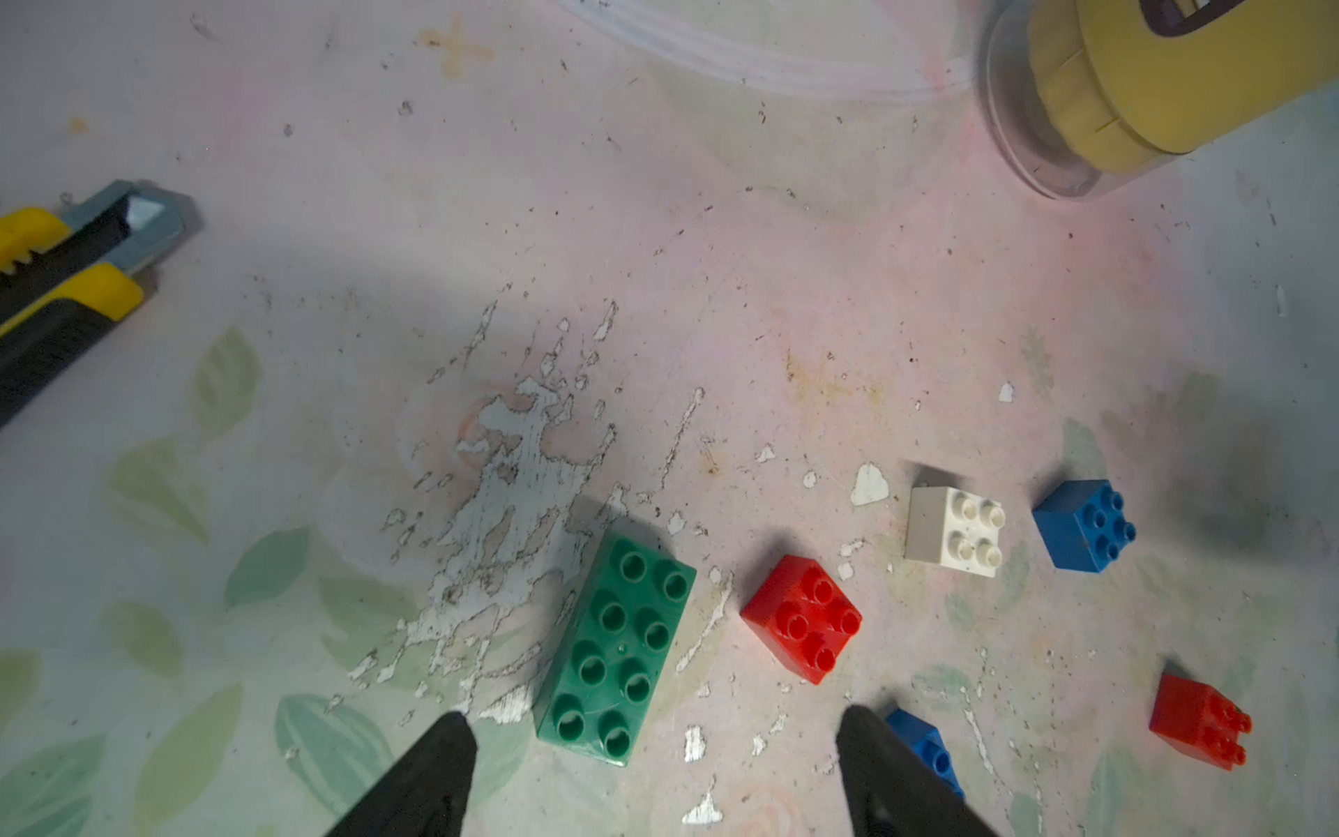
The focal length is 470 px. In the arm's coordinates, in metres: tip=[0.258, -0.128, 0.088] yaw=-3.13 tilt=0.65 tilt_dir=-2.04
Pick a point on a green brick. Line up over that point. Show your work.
Green brick: pixel (593, 702)
Where the gripper would land: (595, 637)
Offset right in the image ≈ -0.001 m
Offset up in the image ≈ -0.018 m
Image right, in the arm's axes = (cos(yaw), sin(yaw)) = (cos(-3.13), sin(-3.13)) = (-1.000, -0.012)
Image up, in the arm's axes = (-sin(yaw), cos(yaw)) = (0.012, -1.000)
Move = offset right × image right + offset up × image up = -0.001 × (-1.000, -0.012) + (-0.018) × (0.012, -1.000) = (0.001, 0.018) m
Goal = tip + move = (0.258, -0.128) + (0.001, 0.018) = (0.259, -0.110) m
Length of the move = √(0.001² + 0.018²) = 0.018 m
Lined up before moving (within 0.02 m)? 0.018 < 0.02, so yes
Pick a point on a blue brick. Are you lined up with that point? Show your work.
Blue brick: pixel (1085, 527)
Where the gripper would land: (595, 637)
Offset right in the image ≈ 0.233 m
Offset up in the image ≈ 0.027 m
Image right, in the arm's axes = (cos(yaw), sin(yaw)) = (cos(-3.13), sin(-3.13)) = (-1.000, -0.012)
Image up, in the arm's axes = (-sin(yaw), cos(yaw)) = (0.012, -1.000)
Move = offset right × image right + offset up × image up = 0.233 × (-1.000, -0.012) + 0.027 × (0.012, -1.000) = (-0.233, -0.030) m
Goal = tip + move = (0.258, -0.128) + (-0.233, -0.030) = (0.025, -0.158) m
Length of the move = √((-0.233)² + (-0.030)²) = 0.235 m
Lined up (within 0.02 m)? 0.235 ≥ 0.02, so no
